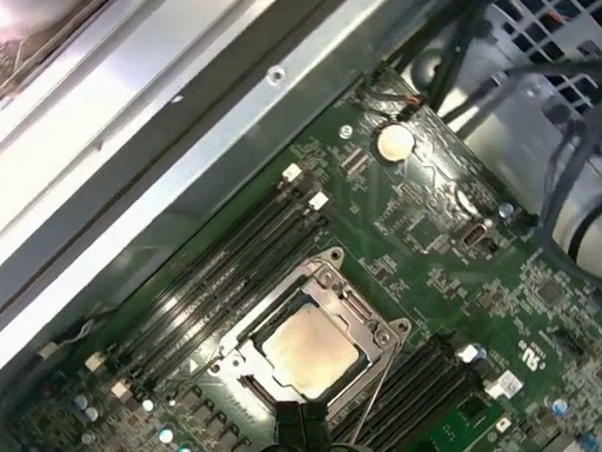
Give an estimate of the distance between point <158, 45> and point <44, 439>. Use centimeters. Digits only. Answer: 24.5
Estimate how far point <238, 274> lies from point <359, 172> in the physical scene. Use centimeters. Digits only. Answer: 8.9
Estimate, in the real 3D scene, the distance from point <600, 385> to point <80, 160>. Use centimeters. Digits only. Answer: 33.6
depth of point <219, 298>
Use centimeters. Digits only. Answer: 26.0
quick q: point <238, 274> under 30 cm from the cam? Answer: yes
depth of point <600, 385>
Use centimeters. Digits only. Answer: 27.3
